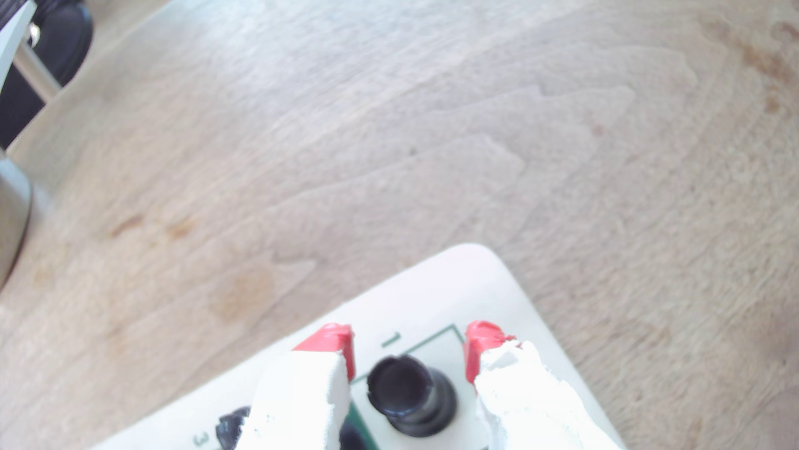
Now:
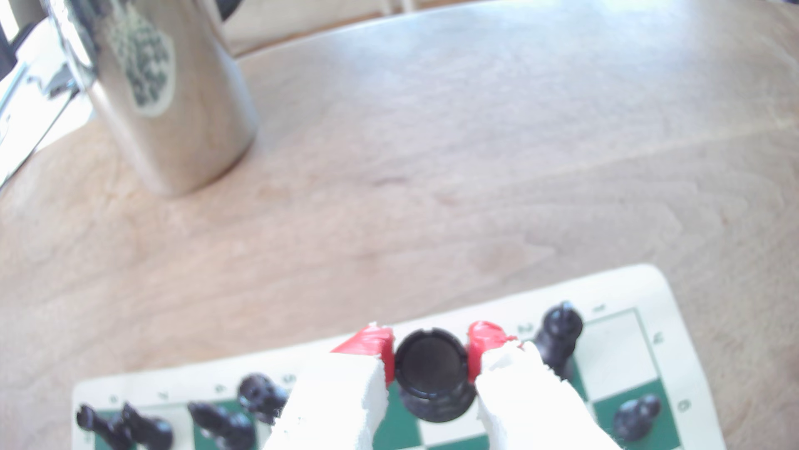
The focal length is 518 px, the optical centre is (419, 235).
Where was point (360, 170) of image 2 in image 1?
[102, 221]
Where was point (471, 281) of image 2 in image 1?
[215, 338]
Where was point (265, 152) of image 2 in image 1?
[37, 228]
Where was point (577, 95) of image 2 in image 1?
[344, 22]
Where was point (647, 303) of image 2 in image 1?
[475, 308]
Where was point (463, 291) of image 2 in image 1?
[208, 355]
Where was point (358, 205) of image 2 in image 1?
[102, 267]
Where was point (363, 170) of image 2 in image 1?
[104, 220]
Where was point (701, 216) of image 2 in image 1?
[553, 134]
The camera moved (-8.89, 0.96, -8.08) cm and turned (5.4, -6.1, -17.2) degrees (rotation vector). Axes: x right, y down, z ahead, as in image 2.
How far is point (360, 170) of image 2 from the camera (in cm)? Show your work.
In image 1: (102, 221)
Lens distortion: too large to triangulate
Depth ≈ 29.9 cm
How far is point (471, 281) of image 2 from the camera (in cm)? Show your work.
In image 1: (215, 338)
Lens distortion: too large to triangulate
Depth ≈ 24.9 cm
